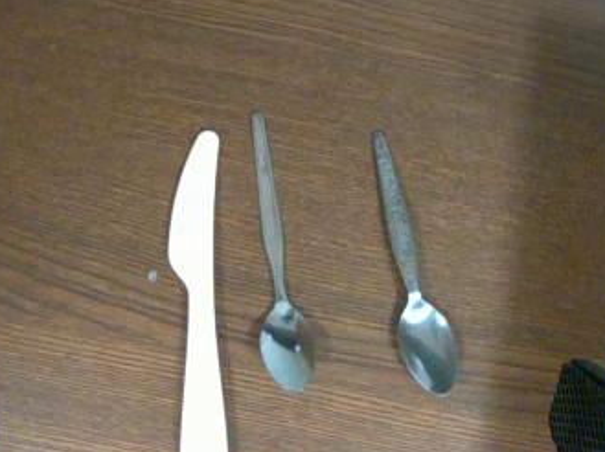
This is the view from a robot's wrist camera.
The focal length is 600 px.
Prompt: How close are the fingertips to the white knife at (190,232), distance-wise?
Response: 21.4 centimetres

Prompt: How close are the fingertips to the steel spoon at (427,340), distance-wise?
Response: 22.0 centimetres

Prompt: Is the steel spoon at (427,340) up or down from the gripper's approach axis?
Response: down

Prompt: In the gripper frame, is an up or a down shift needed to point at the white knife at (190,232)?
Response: down

